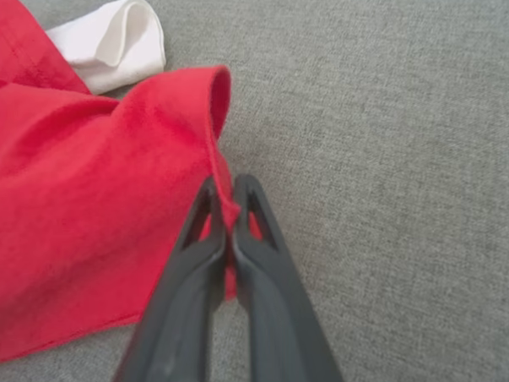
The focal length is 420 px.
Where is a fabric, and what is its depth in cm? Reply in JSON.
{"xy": [107, 41], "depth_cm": 18.0}
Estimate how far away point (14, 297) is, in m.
0.12
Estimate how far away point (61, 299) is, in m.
0.13
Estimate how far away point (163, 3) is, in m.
0.23
